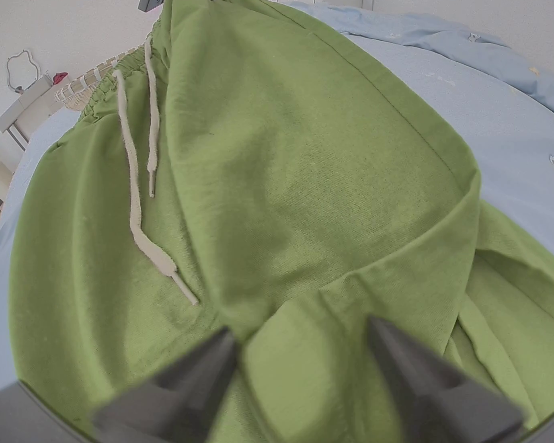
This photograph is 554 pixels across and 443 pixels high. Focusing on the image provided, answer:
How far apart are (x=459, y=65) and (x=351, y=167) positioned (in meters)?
0.502

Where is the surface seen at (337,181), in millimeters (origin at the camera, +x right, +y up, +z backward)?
(30, 20, -99)

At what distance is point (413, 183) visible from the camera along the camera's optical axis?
9.0cm

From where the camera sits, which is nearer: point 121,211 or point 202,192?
point 202,192

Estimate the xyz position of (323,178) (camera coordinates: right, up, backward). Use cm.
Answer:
(2.3, 2.1, -10.1)

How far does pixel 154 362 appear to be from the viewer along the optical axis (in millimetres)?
81

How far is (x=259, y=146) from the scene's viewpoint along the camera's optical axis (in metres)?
0.108

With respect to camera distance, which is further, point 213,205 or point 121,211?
point 121,211

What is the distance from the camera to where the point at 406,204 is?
0.089m

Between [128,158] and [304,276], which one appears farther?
[128,158]

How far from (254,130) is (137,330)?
123 mm

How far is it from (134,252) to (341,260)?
117 millimetres

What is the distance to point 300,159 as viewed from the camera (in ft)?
0.343

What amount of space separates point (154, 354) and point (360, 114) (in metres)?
0.167

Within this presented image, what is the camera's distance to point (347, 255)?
3.69 inches

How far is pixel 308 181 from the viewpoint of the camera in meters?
0.102

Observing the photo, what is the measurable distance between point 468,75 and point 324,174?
438 mm

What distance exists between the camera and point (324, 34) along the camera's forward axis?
0.134 metres

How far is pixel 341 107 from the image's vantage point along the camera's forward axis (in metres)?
0.109

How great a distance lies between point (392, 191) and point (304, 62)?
0.113m

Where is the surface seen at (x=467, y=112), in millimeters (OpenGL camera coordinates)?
(221, 131, -166)
